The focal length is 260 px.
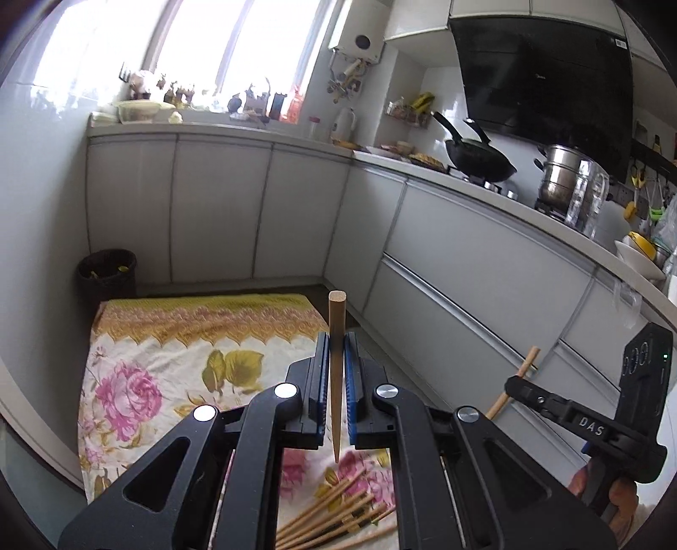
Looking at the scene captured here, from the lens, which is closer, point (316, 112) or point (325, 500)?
point (325, 500)

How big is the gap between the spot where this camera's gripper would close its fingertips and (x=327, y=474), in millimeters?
350

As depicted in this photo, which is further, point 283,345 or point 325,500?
point 283,345

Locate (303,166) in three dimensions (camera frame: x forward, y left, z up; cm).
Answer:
(109.3, 15.8, 49.5)

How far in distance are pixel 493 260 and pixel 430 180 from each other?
13.83 inches

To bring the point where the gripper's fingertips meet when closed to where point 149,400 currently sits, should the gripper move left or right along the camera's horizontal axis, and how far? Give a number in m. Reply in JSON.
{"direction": "left", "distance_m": 0.342}

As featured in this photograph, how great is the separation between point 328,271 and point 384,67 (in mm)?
1403

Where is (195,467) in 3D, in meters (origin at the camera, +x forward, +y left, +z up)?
(0.042, 0.034, -0.045)

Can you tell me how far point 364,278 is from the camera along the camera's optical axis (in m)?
1.173

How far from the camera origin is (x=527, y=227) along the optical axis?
0.566 metres

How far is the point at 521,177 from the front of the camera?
96.9 centimetres

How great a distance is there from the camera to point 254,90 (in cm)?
123.8

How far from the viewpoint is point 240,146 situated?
2.958 ft

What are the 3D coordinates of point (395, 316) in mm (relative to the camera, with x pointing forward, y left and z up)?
(1021, -226, -157)

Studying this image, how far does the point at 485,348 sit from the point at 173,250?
1237mm

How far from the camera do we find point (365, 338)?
120.6cm

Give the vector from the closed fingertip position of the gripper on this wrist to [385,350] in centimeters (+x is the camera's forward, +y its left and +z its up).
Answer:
(99.7, -20.8, -29.5)

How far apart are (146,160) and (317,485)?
3.658ft

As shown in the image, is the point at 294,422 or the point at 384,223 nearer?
the point at 294,422

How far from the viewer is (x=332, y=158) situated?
3.741ft

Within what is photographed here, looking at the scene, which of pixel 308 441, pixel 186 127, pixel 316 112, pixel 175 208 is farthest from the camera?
pixel 316 112

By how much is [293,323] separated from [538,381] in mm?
715

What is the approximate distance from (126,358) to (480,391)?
966 millimetres

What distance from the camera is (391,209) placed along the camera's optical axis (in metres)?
1.007

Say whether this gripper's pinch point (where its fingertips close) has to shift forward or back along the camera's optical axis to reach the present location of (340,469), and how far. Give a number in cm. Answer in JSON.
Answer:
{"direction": "forward", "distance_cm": 21.6}

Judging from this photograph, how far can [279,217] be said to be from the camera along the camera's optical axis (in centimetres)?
116.5

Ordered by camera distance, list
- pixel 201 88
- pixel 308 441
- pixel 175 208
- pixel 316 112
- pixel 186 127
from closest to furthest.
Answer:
pixel 308 441, pixel 186 127, pixel 175 208, pixel 201 88, pixel 316 112
